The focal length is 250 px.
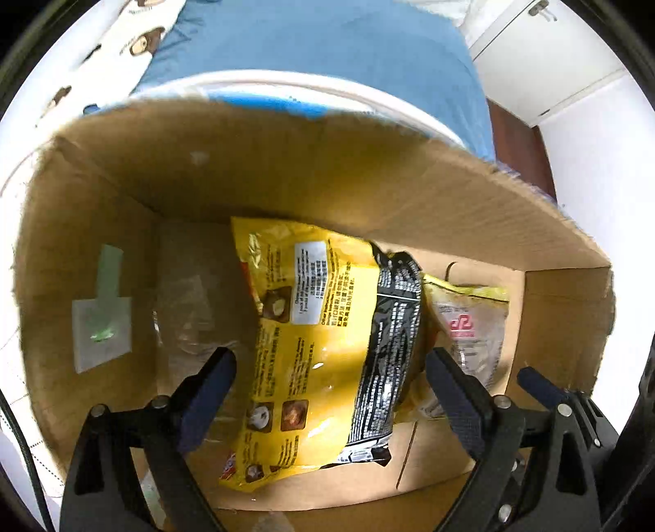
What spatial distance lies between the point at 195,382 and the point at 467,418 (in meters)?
0.096

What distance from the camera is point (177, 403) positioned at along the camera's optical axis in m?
0.063

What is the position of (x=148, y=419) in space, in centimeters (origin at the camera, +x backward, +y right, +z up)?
(-5.1, -5.4, -4.2)

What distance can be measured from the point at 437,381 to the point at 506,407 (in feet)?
0.123

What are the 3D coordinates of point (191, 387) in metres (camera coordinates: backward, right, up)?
(-0.073, -0.048, -0.038)

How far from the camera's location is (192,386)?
7.3cm

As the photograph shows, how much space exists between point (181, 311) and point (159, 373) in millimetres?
47

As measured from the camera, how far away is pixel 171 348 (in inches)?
5.11

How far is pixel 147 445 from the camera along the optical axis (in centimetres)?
4.1

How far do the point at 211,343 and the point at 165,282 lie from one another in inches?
1.85

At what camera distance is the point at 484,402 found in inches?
2.51

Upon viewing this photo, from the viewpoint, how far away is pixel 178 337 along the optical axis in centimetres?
13.1

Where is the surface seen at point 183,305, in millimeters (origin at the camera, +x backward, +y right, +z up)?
(-132, -88, -17)

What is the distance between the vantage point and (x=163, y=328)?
129mm

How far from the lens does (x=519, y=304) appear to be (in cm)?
18.7

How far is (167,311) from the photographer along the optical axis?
0.426ft
